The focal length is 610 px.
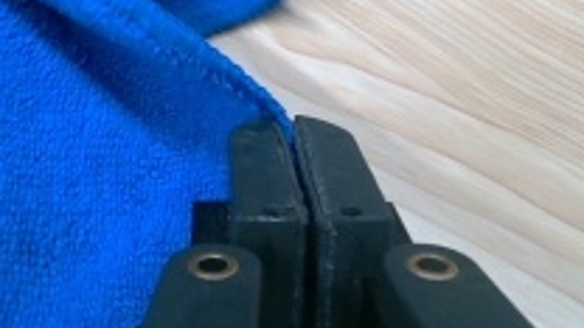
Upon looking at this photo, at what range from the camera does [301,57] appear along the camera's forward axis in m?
0.16

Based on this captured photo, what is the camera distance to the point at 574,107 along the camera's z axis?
0.15 m

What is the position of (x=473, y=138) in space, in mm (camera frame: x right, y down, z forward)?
(43, -6, 150)

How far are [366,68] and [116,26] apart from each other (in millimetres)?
72

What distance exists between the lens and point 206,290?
2.59 inches

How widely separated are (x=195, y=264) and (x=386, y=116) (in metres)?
0.09

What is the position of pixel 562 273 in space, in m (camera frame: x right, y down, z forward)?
(0.056, 0.023, 0.135)

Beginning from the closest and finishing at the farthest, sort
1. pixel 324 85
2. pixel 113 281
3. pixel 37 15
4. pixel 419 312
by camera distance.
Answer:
pixel 419 312, pixel 113 281, pixel 37 15, pixel 324 85

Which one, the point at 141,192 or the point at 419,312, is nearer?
the point at 419,312

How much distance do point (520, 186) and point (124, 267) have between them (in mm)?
90

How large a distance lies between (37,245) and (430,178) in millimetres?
88

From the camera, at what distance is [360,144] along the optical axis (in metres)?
0.15

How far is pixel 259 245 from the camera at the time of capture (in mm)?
76

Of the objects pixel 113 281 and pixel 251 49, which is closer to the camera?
pixel 113 281

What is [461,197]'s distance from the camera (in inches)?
5.65

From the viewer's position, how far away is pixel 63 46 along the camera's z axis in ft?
0.41

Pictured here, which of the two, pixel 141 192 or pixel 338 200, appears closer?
pixel 338 200

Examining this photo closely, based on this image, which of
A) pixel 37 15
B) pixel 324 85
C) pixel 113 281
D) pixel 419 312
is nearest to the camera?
pixel 419 312

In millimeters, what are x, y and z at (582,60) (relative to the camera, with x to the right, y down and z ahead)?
(73, -26, 160)

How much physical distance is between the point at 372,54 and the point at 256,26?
0.107 ft

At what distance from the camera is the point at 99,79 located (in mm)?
124

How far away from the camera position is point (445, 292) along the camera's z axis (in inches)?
2.65

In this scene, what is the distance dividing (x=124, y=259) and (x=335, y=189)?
46 mm
